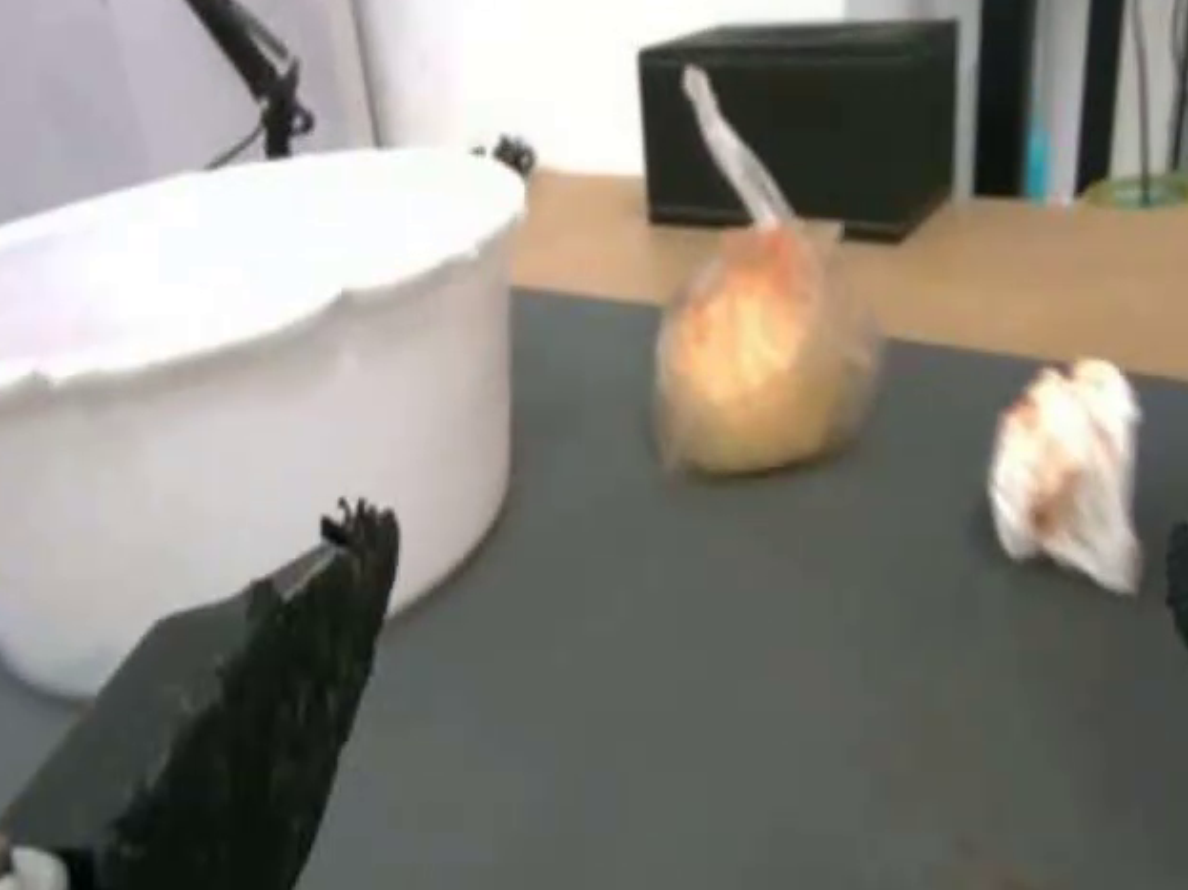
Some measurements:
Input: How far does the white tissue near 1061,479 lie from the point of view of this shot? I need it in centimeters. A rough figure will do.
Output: Looks like 30 centimeters.
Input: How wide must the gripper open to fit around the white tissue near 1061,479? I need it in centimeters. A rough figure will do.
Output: Just about 4 centimeters.
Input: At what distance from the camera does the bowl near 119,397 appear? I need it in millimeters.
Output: About 234 millimeters.
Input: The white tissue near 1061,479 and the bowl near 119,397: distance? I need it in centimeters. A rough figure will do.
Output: Around 27 centimeters, point to point.
